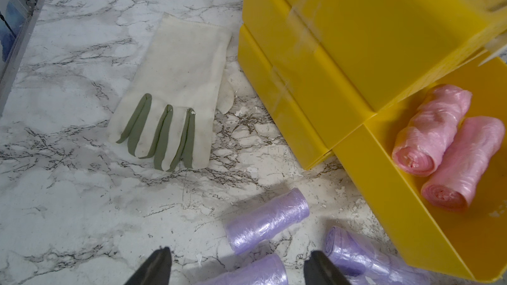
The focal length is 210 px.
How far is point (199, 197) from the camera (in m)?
0.278
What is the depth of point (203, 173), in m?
0.290
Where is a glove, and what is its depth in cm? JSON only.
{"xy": [178, 84], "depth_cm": 33.2}
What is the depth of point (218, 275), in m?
0.247
